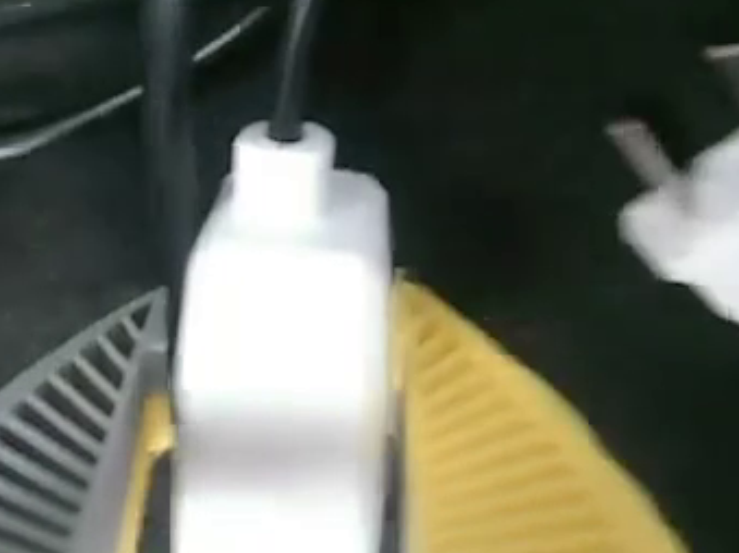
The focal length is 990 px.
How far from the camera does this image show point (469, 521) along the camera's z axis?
0.288 ft

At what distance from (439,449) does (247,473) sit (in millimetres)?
19

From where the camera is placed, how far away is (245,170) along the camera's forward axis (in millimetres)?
96

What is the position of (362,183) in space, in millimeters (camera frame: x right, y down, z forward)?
(-1, -10, 103)

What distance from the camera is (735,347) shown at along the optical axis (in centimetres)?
13.1

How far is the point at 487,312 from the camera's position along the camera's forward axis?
12.7 centimetres

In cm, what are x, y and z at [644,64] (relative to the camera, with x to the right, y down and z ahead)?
(3.1, -2.4, 11.4)

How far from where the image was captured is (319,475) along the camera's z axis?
99 mm

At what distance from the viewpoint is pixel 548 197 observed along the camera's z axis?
0.120 meters

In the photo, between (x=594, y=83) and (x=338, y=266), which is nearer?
(x=338, y=266)

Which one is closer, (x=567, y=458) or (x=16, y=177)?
(x=567, y=458)

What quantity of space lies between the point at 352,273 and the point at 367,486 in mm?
21

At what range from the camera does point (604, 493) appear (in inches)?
3.46

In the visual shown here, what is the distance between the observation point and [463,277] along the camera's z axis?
0.124 m

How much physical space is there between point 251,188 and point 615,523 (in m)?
0.043

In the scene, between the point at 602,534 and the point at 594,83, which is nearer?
the point at 602,534

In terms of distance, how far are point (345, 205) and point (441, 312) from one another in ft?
0.060

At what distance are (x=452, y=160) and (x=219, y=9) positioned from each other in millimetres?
32

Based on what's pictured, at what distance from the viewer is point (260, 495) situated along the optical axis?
0.100 metres

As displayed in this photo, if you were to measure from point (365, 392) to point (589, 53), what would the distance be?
47 millimetres

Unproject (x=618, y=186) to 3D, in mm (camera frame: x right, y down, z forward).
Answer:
(29, -11, 120)
